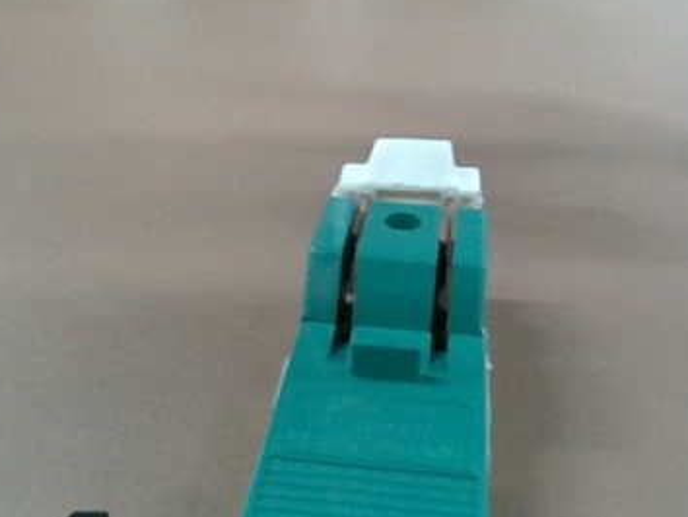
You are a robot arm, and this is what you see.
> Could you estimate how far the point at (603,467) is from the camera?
It's roughly 17.6 cm from the lens.
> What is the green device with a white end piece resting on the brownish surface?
An electrical knife switch
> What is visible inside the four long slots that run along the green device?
The green device has only two long slots, not four, and strips of metal are visible inside them.
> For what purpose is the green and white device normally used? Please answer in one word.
Switching
